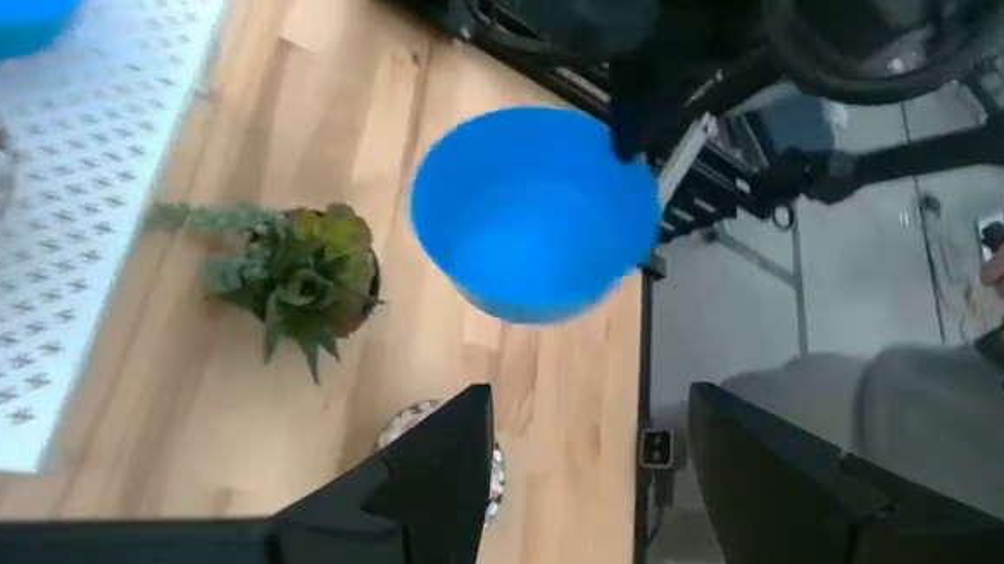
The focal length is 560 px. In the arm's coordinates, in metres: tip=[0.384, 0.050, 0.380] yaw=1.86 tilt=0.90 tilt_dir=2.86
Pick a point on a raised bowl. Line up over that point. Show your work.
Raised bowl: pixel (532, 211)
Spot straight below the gripper: (265, 502)
Gap right in the picture: about 0.075 m
Gap up in the picture: about 0.147 m
Picture right, in the arm's axes = (cos(yaw), sin(yaw)) = (cos(1.86), sin(1.86)) = (-0.285, 0.958)
Picture up, in the arm's axes = (-sin(yaw), cos(yaw)) = (-0.958, -0.285)
Move = gap right * picture right + gap up * picture up = 0.075 * (-0.285, 0.958) + 0.147 * (-0.958, -0.285) = (-0.162, 0.030) m
New position = tip + move = (0.384, 0.050) + (-0.162, 0.030) = (0.222, 0.080) m
Length of the move = sqrt((-0.162)^2 + 0.030^2) = 0.165 m
Lined up before moving (within 0.02 m)? 0.165 >= 0.02, so no
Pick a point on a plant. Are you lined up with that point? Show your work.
Plant: pixel (299, 275)
Spot straight below the gripper: (265, 502)
Gap right in the picture: about -0.020 m (measured parallel to the ground, though from here the point appears right of the landing spot)
Gap up in the picture: about 0.136 m
Picture right, in the arm's axes = (cos(yaw), sin(yaw)) = (cos(1.86), sin(1.86)) = (-0.285, 0.958)
Picture up, in the arm's axes = (-sin(yaw), cos(yaw)) = (-0.958, -0.285)
Move = gap right * picture right + gap up * picture up = -0.020 * (-0.285, 0.958) + 0.136 * (-0.958, -0.285) = (-0.125, -0.058) m
New position = tip + move = (0.384, 0.050) + (-0.125, -0.058) = (0.259, -0.008) m
Length of the move = sqrt((-0.125)^2 + (-0.058)^2) = 0.138 m
Lined up (within 0.02 m)? 0.138 >= 0.02, so no
